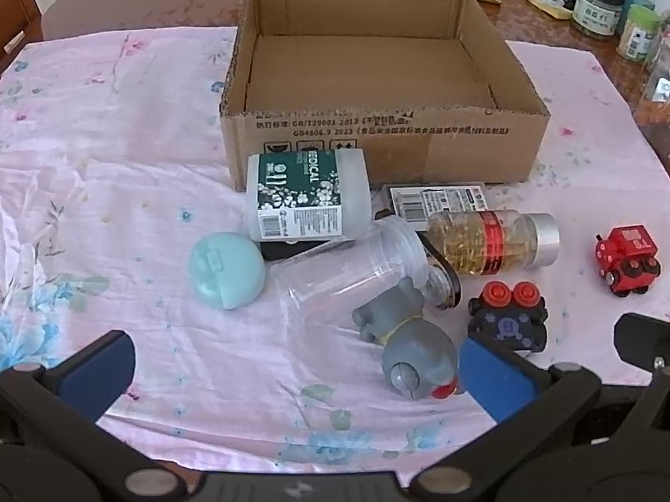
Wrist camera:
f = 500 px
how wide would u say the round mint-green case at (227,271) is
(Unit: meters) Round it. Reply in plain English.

Width-wise, the round mint-green case at (227,271) comes in at 0.05m.

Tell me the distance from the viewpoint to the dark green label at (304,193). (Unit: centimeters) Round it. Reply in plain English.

The dark green label at (304,193) has a depth from the camera of 33cm.

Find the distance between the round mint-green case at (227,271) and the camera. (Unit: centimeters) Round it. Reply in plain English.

Along the camera's viewing axis, the round mint-green case at (227,271) is 32cm out.

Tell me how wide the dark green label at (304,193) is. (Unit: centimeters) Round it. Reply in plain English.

The span of the dark green label at (304,193) from edge to edge is 5cm.

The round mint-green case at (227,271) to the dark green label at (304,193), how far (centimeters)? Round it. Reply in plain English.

The distance separating the round mint-green case at (227,271) and the dark green label at (304,193) is roughly 7cm.

